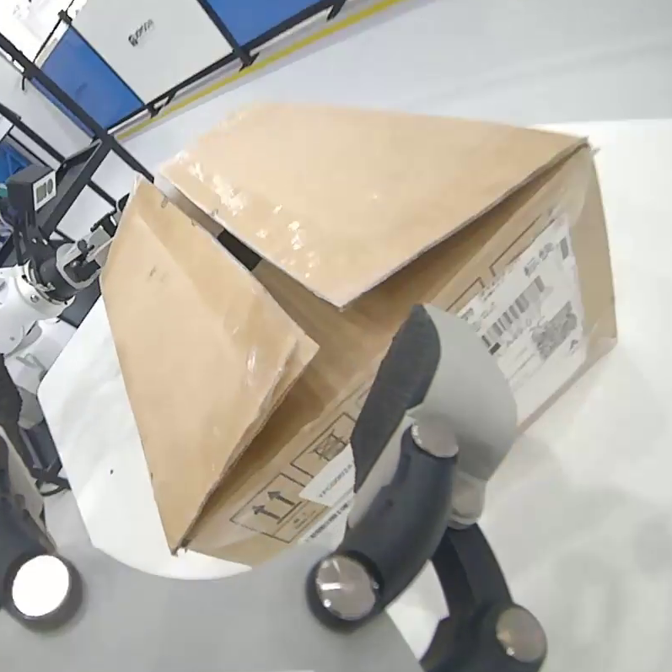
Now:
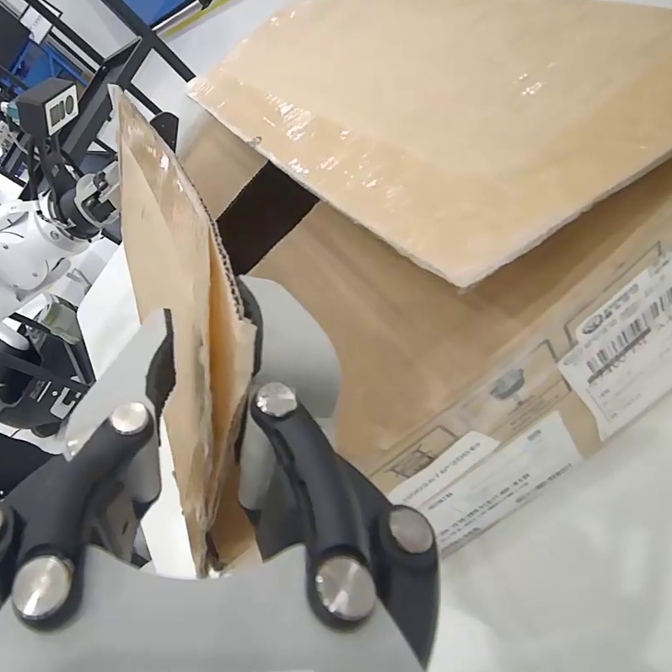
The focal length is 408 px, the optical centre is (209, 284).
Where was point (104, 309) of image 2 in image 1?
[69, 380]
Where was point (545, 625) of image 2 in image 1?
hidden
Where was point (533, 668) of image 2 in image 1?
hidden
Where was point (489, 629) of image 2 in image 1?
hidden
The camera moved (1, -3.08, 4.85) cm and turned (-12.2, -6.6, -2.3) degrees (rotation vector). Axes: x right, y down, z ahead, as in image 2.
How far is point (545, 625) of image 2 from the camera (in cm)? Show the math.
Same point in image 1: hidden, so can't triangulate
Depth ~ 17.7 cm
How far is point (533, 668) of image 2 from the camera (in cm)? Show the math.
Same point in image 1: hidden, so can't triangulate
Depth ~ 17.2 cm
